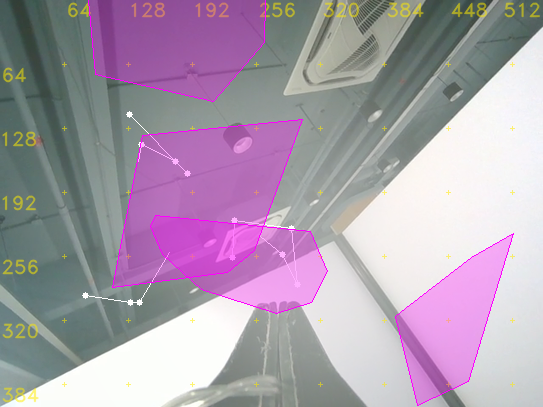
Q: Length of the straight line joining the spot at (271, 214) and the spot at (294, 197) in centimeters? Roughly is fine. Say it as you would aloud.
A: fifty-one centimetres
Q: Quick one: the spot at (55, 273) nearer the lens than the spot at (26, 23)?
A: no
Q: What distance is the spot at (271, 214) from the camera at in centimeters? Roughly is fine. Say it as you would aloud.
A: four hundred five centimetres
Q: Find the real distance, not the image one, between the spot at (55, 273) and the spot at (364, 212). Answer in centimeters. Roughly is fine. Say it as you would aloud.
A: three hundred sixty-five centimetres
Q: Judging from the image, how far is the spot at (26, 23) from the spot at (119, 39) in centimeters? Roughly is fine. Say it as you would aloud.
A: forty-seven centimetres
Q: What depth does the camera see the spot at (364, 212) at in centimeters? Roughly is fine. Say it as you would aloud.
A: one hundred three centimetres
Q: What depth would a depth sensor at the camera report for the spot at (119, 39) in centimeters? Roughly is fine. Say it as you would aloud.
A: two hundred four centimetres
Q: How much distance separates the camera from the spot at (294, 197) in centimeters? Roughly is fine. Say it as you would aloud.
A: four hundred thirty-eight centimetres
